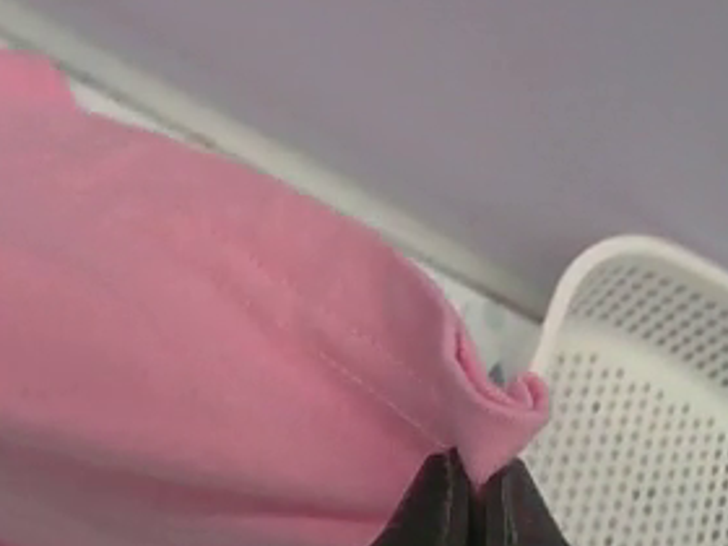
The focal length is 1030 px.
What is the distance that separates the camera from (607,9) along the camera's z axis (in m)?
0.46

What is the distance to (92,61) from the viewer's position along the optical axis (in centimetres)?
60.5

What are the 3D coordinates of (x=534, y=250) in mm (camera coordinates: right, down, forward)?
(107, -14, 638)

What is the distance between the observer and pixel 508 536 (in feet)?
0.35

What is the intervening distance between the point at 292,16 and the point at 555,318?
206 mm

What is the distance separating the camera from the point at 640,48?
47.6 centimetres

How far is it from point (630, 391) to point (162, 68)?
0.34 metres

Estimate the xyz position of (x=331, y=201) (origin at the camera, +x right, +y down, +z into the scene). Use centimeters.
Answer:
(-1.8, -4.2, 63.0)

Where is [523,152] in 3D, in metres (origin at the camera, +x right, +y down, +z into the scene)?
(0.089, -0.066, 0.567)

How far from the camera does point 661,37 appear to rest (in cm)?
46.7

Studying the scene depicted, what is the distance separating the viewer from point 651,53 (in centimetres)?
47.7

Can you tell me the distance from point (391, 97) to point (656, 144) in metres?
0.14

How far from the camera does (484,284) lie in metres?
0.64

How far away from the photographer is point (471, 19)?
499 mm

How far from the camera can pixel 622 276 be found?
59.7 cm

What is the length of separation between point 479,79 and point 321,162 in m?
0.13
